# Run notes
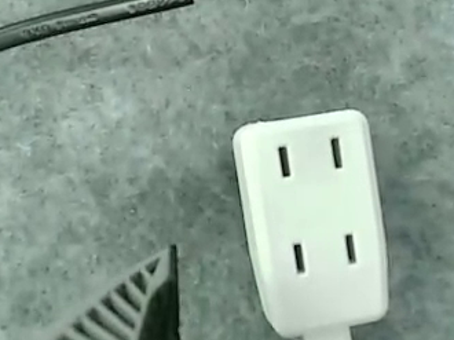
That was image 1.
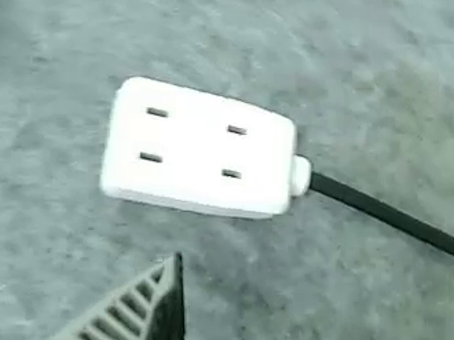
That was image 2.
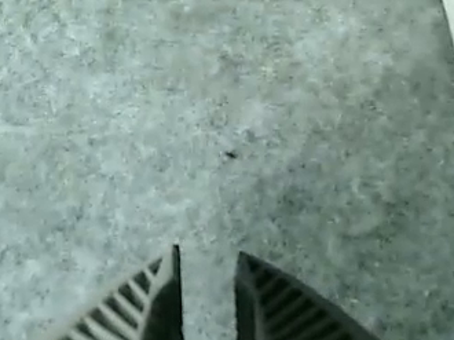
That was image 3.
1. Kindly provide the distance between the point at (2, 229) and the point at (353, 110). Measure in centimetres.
approx. 10.6 centimetres
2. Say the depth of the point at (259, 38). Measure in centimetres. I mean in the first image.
approx. 16.5 centimetres
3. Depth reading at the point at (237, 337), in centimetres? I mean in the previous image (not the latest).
approx. 17.6 centimetres
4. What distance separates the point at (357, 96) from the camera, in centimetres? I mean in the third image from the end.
approx. 16.6 centimetres
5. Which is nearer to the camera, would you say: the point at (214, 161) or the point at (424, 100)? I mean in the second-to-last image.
the point at (214, 161)
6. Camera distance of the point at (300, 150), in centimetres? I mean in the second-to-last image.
approx. 19.2 centimetres
